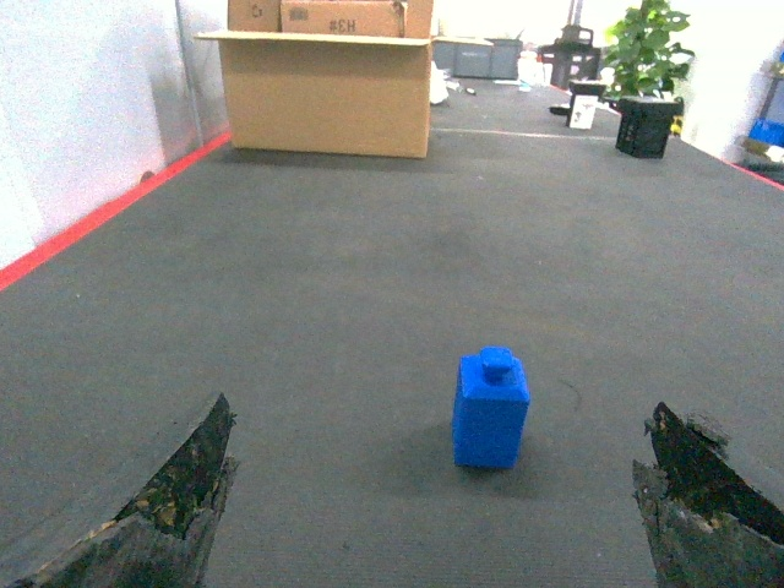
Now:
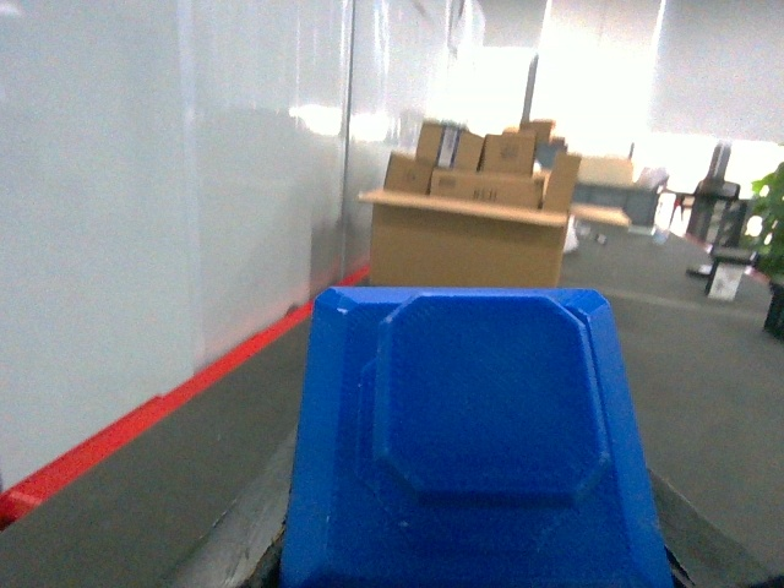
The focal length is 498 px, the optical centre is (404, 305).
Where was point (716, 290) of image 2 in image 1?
[575, 122]
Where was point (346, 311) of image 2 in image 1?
moved
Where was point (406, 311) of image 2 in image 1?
moved
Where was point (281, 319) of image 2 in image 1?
[135, 186]
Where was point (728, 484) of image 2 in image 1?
[588, 257]
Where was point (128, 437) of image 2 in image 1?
out of view
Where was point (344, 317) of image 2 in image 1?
moved
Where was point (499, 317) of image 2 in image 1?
moved
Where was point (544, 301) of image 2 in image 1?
moved
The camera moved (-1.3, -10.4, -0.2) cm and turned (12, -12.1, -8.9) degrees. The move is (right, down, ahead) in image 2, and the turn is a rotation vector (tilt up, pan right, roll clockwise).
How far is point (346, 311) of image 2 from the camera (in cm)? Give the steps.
Same point in image 1: it moved, so can't triangulate
Estimated depth ≈ 7.1 cm
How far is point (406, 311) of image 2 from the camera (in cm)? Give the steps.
Same point in image 1: it moved, so can't triangulate
Estimated depth ≈ 6.8 cm
